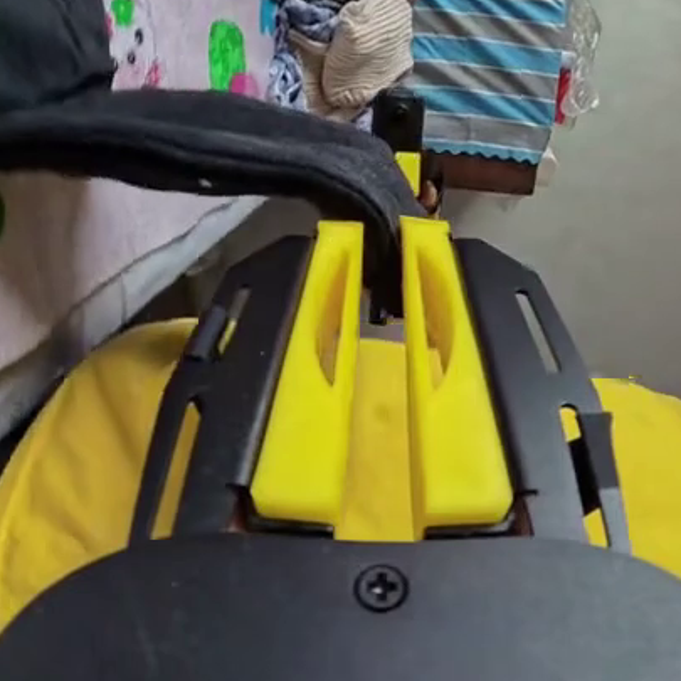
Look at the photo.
the point at 73,298 ↔ the point at 443,444 distance (millimetres): 315
estimated depth of the point at 443,444 (millimetres): 76
the point at 471,147/the point at 236,606 closer to camera: point at 236,606
front-most of the point at 532,209, the point at 313,527: point at 313,527
nearest pick (the point at 73,298, the point at 246,493): point at 246,493
